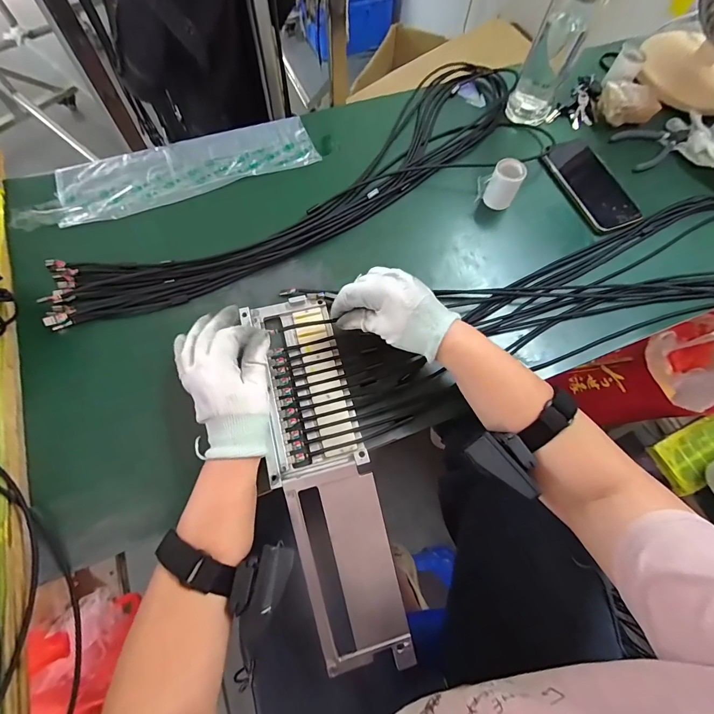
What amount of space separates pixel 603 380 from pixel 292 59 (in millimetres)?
1540

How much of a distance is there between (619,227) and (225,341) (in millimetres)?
528

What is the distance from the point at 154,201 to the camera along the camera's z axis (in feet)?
1.62

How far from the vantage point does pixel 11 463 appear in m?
0.36

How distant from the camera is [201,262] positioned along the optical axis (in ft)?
1.49

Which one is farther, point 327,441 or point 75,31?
point 75,31

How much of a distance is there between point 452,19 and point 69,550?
2093mm

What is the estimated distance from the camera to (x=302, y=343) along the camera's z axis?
42.6 centimetres

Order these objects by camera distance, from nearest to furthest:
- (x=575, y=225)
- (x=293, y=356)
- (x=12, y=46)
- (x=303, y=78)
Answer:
1. (x=293, y=356)
2. (x=575, y=225)
3. (x=303, y=78)
4. (x=12, y=46)

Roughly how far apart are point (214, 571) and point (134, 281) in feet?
1.10

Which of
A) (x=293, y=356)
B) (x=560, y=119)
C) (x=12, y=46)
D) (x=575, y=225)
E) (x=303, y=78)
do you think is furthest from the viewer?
(x=12, y=46)

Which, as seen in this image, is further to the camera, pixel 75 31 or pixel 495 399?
pixel 75 31

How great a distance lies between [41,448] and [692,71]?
1066 millimetres

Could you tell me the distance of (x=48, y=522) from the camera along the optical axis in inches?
13.85

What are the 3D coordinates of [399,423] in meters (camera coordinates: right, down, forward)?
(0.045, 0.072, 0.400)

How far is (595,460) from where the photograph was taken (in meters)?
0.33

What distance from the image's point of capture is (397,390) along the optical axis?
0.41m

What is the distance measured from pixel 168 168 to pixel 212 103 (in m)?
0.29

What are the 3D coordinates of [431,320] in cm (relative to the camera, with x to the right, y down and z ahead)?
(6.9, -3.4, 34.5)

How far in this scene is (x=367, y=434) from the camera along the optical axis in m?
0.39

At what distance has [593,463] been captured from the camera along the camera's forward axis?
0.33 metres

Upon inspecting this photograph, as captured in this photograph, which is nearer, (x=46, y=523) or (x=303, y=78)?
(x=46, y=523)

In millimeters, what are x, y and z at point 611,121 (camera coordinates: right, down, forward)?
(389, -359, 566)
